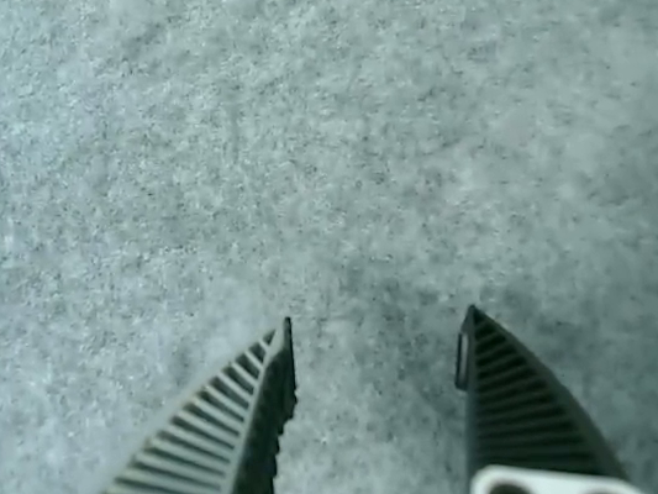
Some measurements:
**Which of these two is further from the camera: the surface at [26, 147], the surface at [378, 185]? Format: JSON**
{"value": "surface at [26, 147]"}

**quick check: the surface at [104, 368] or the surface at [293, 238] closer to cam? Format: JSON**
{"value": "surface at [293, 238]"}

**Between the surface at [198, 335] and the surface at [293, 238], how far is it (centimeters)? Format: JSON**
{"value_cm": 4.1}

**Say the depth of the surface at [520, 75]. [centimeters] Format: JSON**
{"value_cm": 14.7}

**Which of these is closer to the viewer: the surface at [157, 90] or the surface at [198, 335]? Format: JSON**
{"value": "surface at [198, 335]"}

